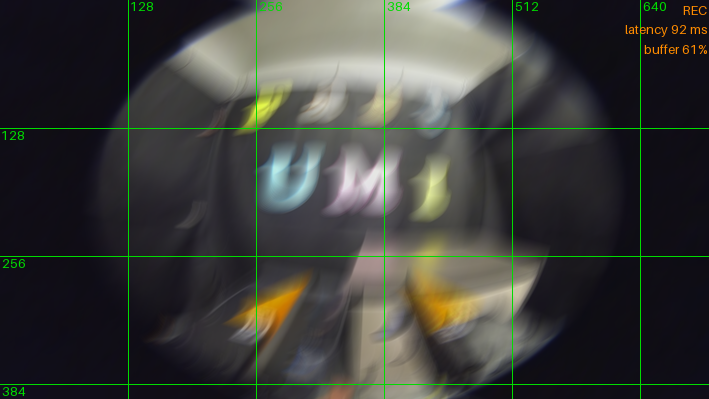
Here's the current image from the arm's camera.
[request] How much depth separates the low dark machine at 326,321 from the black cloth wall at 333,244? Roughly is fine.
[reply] About 54 centimetres.
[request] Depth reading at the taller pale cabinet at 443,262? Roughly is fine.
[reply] The taller pale cabinet at 443,262 sits about 31 centimetres away.
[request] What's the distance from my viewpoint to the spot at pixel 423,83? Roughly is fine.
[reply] Its depth is about 105 centimetres.
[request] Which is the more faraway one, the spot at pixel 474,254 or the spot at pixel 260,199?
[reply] The spot at pixel 260,199 sits farther back.
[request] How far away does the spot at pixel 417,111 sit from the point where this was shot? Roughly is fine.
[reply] It's roughly 104 centimetres from the lens.
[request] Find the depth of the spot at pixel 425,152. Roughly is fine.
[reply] Roughly 103 centimetres.
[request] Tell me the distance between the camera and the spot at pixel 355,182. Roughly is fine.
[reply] Maybe 98 centimetres.
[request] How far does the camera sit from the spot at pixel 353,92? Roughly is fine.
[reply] The depth is 101 centimetres.
